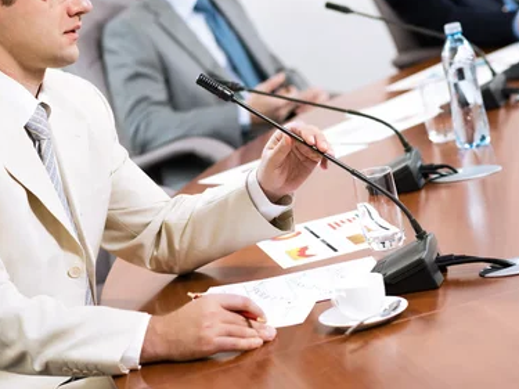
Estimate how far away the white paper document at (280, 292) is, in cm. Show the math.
Edge pixels: (207, 293), (375, 260)
Physical span across the view ≈ 19.8 cm
Span in pixels = √((375 − 207)² + (293 − 260)²) = 171 px
Focal length ≈ 1880 px
Distance from the camera = focal length × physical span ÷ span in pixels = 1880 × 19.8 ÷ 171 = 217.7 cm
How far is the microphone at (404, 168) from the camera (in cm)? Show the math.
Edge pixels: (214, 76), (409, 193)
Physical span across the view ≈ 30.5 cm
Span in pixels = √((409 − 214)² + (193 − 76)²) = 227 px
Distance from the camera = focal length × physical span ÷ span in pixels = 1880 × 30.5 ÷ 227 = 252.6 cm
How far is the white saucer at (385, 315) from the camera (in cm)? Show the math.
Edge pixels: (318, 321), (408, 305)
Physical span across the view ≈ 9.8 cm
Span in pixels = √((408 − 318)² + (321 − 305)²) = 91 px
Distance from the camera = focal length × physical span ÷ span in pixels = 1880 × 9.8 ÷ 91 = 202.5 cm
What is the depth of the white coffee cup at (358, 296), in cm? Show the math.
Edge pixels: (332, 296), (386, 296)
Physical span across the view ≈ 5.7 cm
Span in pixels = 386 − 332 = 54 px
Distance from the camera = focal length × physical span ÷ span in pixels = 1880 × 5.7 ÷ 54 = 198.4 cm
